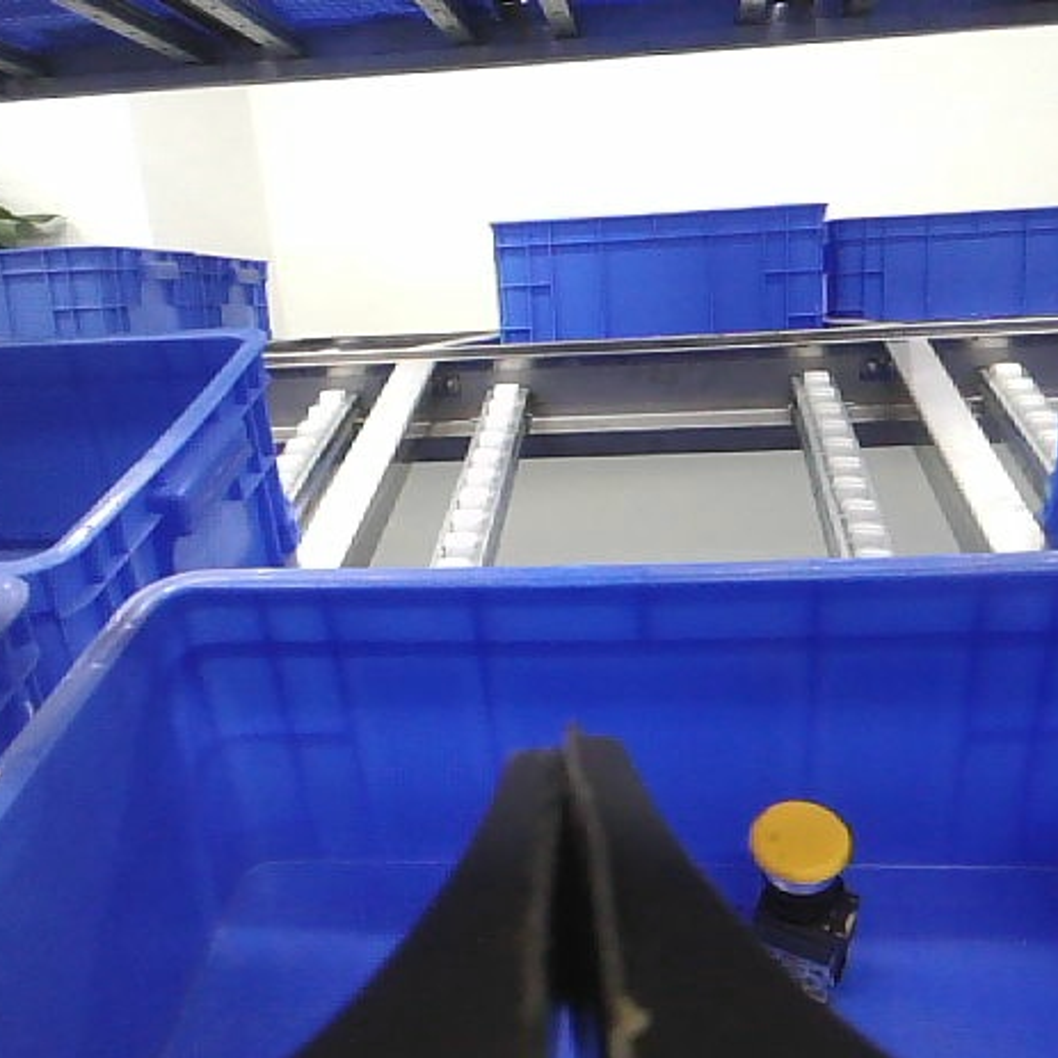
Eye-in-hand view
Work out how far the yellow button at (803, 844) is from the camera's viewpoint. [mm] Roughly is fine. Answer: 428 millimetres
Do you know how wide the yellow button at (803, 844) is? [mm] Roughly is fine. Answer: 38 millimetres
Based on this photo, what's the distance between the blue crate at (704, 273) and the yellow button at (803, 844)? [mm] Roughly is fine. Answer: 1059 millimetres
